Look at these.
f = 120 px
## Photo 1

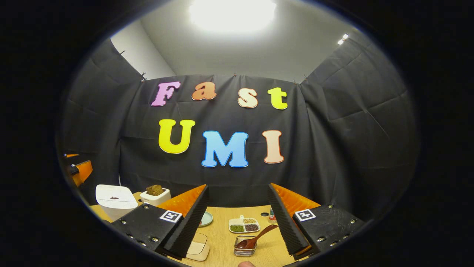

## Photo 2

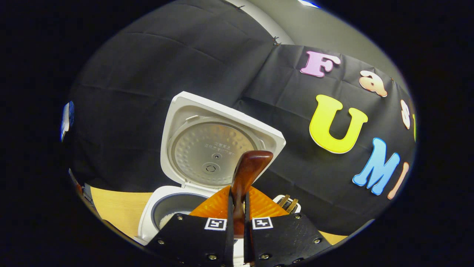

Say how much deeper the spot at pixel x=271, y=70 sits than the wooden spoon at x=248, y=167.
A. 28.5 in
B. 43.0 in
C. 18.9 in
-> A. 28.5 in
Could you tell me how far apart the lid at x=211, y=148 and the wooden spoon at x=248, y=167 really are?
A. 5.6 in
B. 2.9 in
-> A. 5.6 in
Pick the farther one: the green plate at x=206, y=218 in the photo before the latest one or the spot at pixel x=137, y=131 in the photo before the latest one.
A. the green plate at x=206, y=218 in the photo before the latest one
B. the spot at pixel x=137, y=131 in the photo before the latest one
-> B. the spot at pixel x=137, y=131 in the photo before the latest one
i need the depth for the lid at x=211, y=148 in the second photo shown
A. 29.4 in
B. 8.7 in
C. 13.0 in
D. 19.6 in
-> B. 8.7 in
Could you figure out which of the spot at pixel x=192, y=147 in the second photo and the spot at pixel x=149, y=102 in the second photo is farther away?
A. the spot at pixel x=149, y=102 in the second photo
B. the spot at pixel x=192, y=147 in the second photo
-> A. the spot at pixel x=149, y=102 in the second photo
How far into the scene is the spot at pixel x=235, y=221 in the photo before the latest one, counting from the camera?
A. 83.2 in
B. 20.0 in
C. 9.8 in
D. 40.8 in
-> B. 20.0 in
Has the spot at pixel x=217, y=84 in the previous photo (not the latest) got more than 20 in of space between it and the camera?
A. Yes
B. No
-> A. Yes
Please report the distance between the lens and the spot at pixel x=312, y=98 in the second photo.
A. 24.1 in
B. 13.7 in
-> A. 24.1 in
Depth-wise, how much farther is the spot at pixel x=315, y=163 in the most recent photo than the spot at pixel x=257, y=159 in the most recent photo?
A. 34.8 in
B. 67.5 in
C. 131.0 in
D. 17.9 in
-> D. 17.9 in
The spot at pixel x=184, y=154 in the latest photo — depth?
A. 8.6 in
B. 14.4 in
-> A. 8.6 in
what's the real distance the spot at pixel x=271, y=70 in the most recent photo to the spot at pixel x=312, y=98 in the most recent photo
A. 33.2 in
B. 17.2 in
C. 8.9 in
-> B. 17.2 in
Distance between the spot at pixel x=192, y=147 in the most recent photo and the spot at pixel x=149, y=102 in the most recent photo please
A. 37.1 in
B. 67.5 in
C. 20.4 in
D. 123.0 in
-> C. 20.4 in
